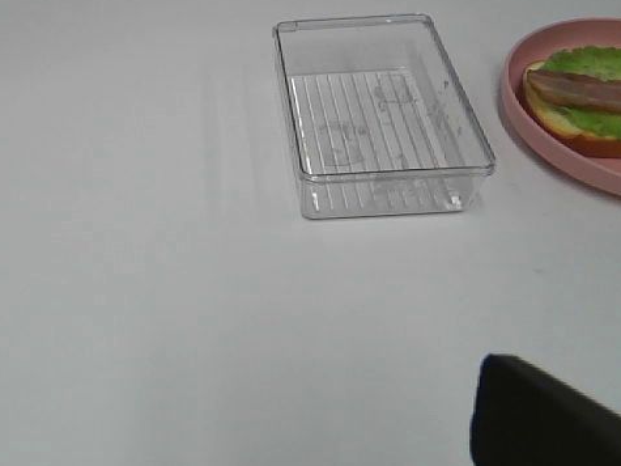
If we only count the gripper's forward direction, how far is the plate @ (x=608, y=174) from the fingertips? 0.339 m
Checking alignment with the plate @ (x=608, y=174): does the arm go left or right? right
